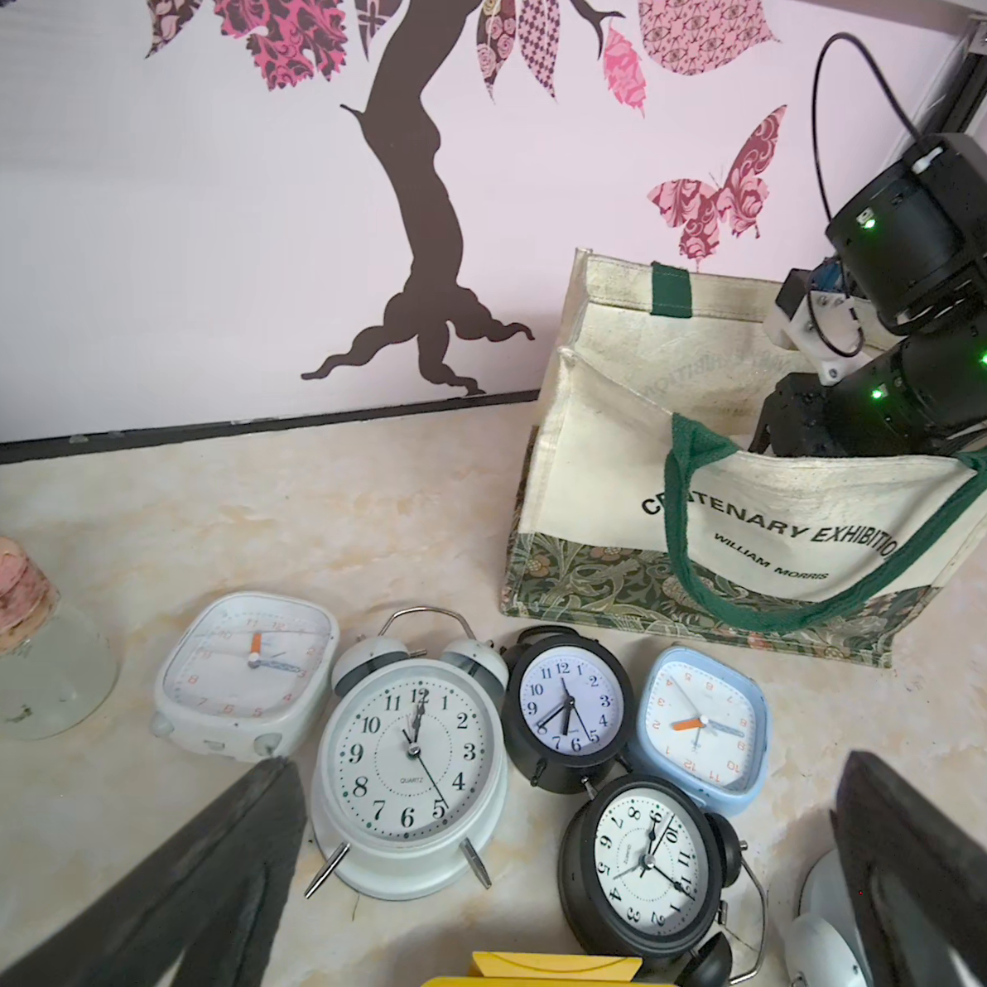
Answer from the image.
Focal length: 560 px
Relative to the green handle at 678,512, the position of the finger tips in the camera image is lower.
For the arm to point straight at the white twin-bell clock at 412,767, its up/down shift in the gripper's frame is 19.5cm down.
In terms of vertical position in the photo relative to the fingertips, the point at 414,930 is further down.
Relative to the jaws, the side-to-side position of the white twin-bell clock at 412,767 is 8.4cm to the left.
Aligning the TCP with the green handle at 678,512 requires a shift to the right.
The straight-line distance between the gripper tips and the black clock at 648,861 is 27.0cm.
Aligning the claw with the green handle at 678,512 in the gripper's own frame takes 6.8cm to the right and 7.1cm down.
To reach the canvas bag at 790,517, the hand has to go right.
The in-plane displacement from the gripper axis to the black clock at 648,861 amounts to 5.0cm to the right and 23.4cm down.
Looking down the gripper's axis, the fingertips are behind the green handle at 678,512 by 20.9cm.
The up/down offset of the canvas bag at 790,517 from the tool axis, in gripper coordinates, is 7.8cm down.
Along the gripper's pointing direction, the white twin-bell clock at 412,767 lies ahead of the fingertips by 15.1cm.
